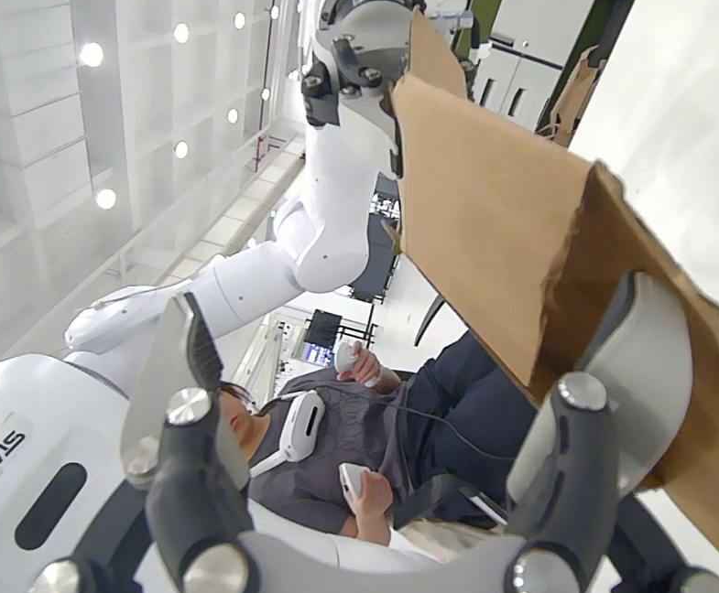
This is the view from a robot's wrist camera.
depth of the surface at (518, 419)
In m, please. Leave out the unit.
0.76
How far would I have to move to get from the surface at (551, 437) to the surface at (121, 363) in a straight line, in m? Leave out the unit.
0.57
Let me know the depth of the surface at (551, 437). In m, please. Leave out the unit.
0.07
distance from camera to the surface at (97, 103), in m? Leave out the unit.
4.61
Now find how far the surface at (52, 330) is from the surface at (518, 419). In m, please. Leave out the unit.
5.22
